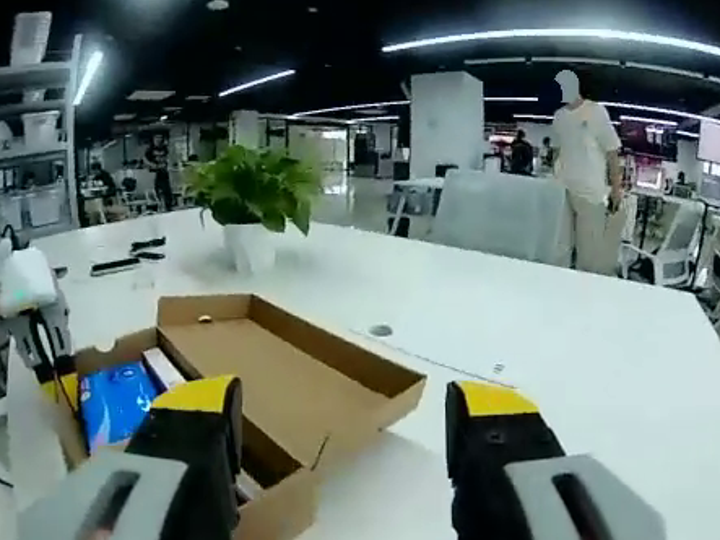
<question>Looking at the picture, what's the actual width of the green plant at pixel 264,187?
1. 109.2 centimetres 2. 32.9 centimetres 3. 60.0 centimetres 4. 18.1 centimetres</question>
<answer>4</answer>
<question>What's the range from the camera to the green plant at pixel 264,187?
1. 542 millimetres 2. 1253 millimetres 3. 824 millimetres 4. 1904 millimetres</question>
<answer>3</answer>
